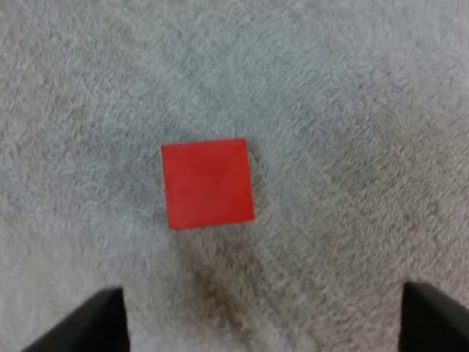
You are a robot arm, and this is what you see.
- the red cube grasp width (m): 0.04
